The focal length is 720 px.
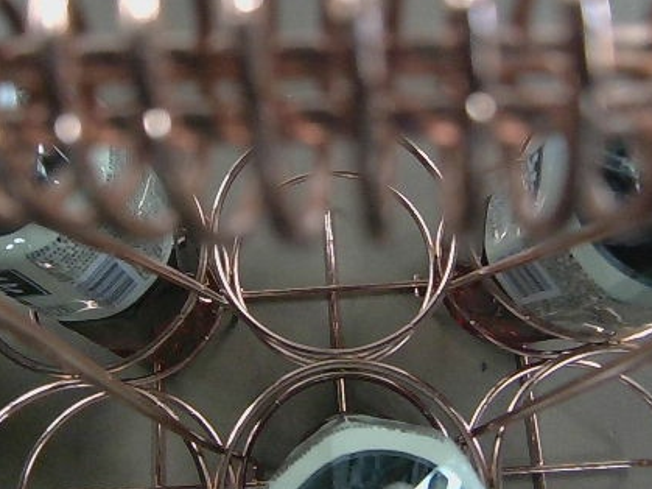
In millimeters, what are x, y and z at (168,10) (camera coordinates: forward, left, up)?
(403, 90, 134)

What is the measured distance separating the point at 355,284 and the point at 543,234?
182mm

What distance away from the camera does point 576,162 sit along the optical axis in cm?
15.0

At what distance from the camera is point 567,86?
0.095 meters

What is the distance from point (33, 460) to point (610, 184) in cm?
26.7

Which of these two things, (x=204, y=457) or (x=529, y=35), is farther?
(x=204, y=457)

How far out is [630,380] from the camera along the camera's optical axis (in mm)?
348

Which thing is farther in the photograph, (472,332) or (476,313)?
(472,332)

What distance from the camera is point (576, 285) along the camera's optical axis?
200mm

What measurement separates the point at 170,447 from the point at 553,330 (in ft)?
0.627

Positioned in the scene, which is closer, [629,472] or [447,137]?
[447,137]

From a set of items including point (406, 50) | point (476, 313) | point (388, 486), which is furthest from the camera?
point (476, 313)

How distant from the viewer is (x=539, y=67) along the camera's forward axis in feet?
0.312

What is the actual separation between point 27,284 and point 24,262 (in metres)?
0.017

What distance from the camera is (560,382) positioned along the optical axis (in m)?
0.353

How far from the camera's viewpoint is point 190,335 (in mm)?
340

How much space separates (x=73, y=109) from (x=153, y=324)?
0.197 meters

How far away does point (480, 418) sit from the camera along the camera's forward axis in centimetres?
34.6

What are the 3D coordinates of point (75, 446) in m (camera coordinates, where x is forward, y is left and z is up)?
(0.346, 0.119, -0.096)

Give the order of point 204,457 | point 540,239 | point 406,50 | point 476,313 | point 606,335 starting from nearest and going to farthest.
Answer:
point 406,50 < point 540,239 < point 606,335 < point 476,313 < point 204,457

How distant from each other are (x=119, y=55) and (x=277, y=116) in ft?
0.078

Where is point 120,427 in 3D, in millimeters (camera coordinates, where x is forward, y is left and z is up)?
(348, 98, -87)

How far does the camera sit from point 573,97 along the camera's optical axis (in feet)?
0.312
